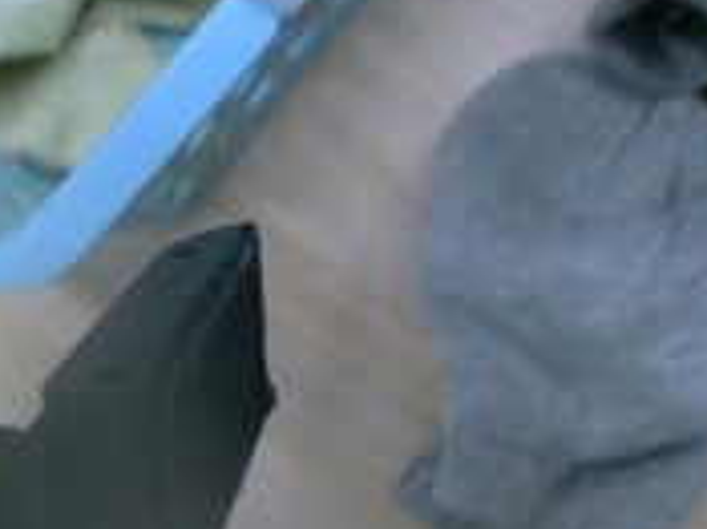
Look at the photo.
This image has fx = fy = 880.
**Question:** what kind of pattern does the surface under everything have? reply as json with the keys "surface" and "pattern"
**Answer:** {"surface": "light brown, wood-look", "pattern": "faint streaky wood grain"}

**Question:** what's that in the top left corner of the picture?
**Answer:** it's a blue plastic basket with some pale greenish cloth inside.

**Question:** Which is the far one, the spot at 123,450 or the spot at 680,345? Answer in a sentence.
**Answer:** The more distant is the spot at 680,345.

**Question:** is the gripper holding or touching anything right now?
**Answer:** nothing that can be seen

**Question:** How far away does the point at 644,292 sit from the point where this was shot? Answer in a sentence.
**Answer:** The depth is 7.3 inches.

